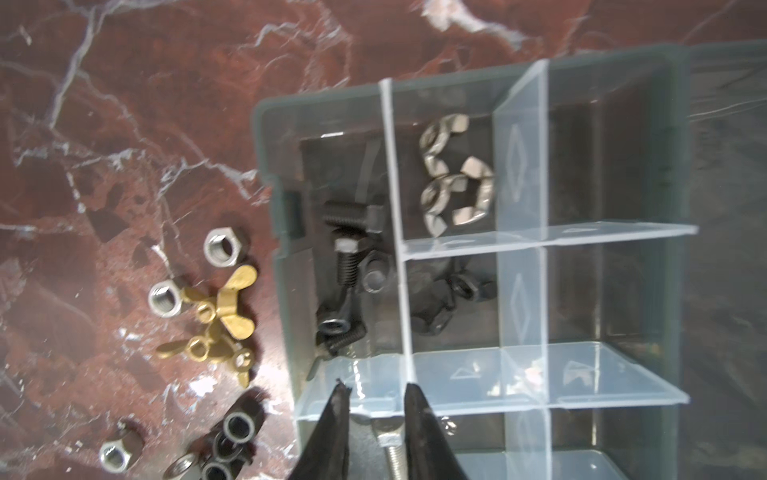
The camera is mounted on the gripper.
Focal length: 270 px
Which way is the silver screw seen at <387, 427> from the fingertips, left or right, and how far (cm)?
1.0cm to the right

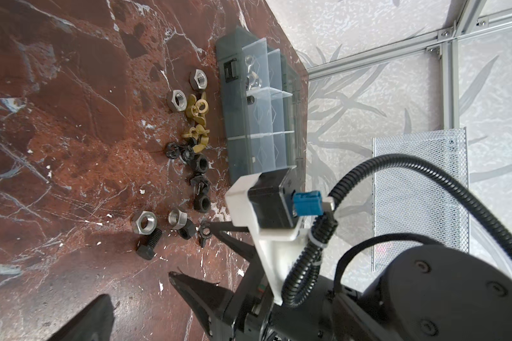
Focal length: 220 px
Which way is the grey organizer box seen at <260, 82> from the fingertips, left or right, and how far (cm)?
6.9cm to the right

